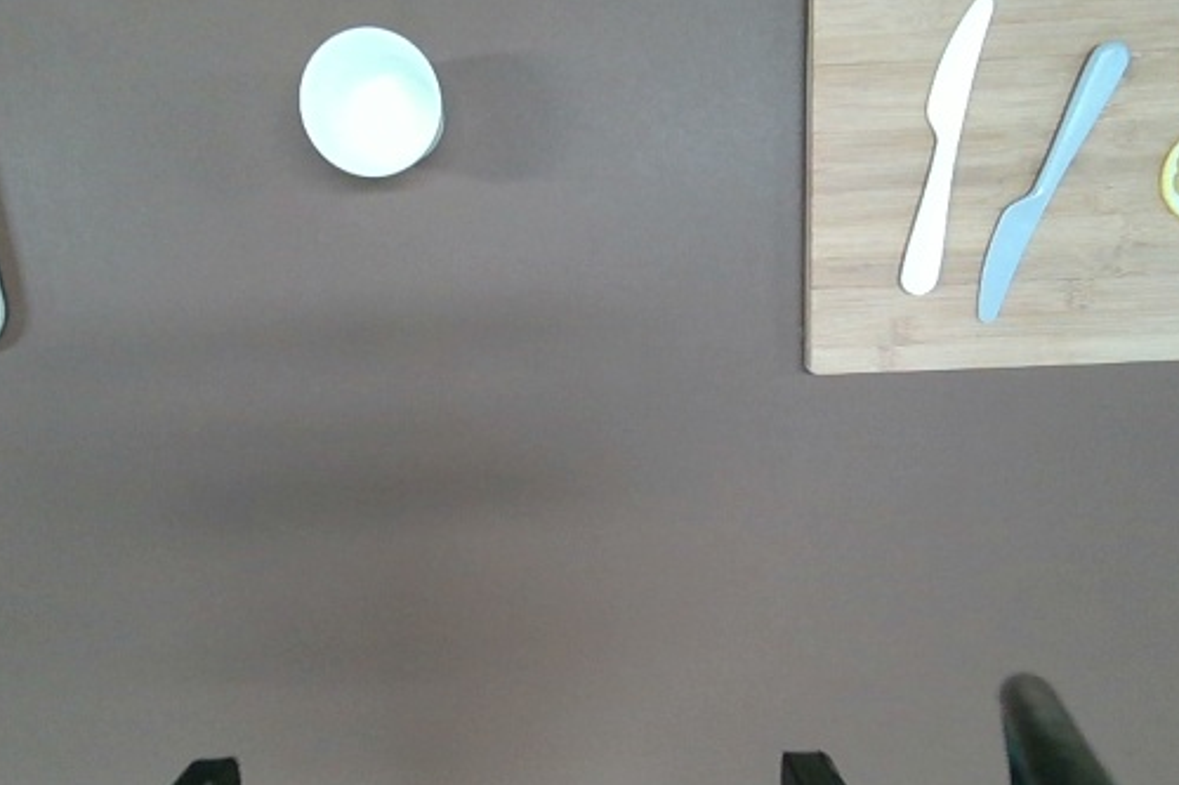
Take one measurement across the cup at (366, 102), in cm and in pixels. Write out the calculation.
Real span ≈ 7.8 cm
Endpoints: (306, 123), (438, 79)
Span in the image = √((438 − 306)² + (123 − 79)²) = 139 px
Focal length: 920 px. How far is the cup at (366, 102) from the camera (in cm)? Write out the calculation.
Distance = focal length × real span / span in the image = 920 × 7.8 / 139 = 51.6 cm
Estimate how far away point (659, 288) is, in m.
0.587
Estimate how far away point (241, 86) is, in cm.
56.6
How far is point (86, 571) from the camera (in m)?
0.645
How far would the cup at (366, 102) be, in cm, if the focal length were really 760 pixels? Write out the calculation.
Distance = focal length × real span / span in the image = 760 × 7.8 / 139 = 42.6 cm
